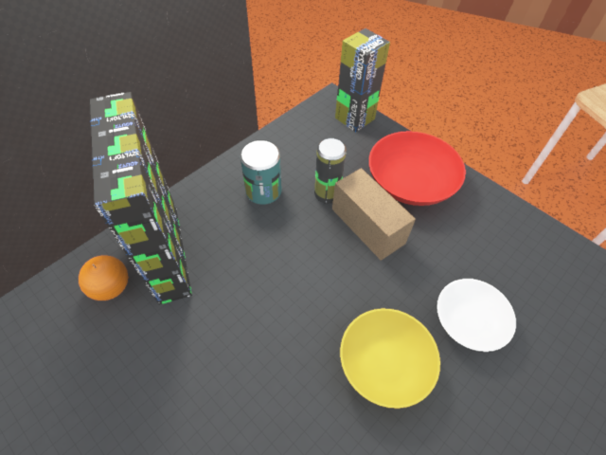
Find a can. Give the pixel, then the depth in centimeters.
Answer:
[329, 169], 76.2 centimeters

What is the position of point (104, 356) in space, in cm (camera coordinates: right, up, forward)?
(-31.7, -20.7, 66.9)

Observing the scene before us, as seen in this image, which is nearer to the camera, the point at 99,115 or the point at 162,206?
the point at 99,115

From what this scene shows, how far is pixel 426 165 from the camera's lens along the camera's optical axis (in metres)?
0.903

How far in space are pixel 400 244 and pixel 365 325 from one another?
17.9 cm

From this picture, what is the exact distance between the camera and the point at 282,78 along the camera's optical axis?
7.426 ft

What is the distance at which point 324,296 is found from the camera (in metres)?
0.734

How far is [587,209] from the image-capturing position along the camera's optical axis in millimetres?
1782

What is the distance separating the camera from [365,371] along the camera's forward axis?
2.158ft

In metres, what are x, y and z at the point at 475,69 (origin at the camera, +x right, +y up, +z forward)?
(0.963, 0.878, 2.331)

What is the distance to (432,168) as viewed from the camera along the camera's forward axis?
89.7 centimetres

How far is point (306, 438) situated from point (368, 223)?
36.0 cm

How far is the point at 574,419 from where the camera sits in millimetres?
626

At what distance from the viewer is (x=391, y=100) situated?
7.130ft

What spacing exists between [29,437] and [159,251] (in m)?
0.327

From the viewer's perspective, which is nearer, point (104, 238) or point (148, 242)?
point (148, 242)

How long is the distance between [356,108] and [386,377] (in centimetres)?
56.2

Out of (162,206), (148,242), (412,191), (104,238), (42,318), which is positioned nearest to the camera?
(148,242)
